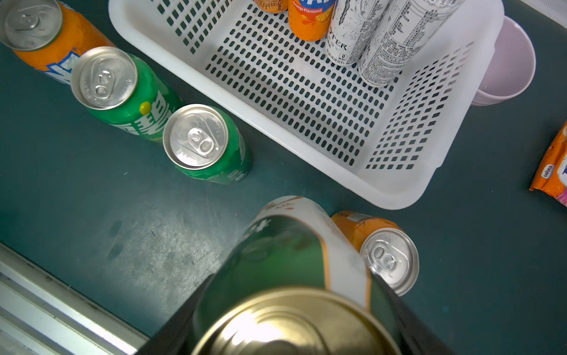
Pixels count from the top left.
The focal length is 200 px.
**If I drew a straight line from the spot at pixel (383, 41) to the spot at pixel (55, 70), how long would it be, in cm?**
The real-world distance between the spot at pixel (383, 41) and the spot at pixel (55, 70) is approximately 34.1 centimetres.

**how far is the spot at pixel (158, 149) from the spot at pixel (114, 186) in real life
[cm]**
Straight-line distance, the spot at pixel (114, 186) to the spot at pixel (158, 149): 7.3 centimetres.

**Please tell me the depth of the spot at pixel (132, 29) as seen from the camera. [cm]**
Along the camera's viewing axis, the spot at pixel (132, 29) is 18.9 centimetres out.

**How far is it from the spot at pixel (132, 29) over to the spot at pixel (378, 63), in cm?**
The actual distance between the spot at pixel (132, 29) and the spot at pixel (378, 63) is close to 27.7 centimetres.

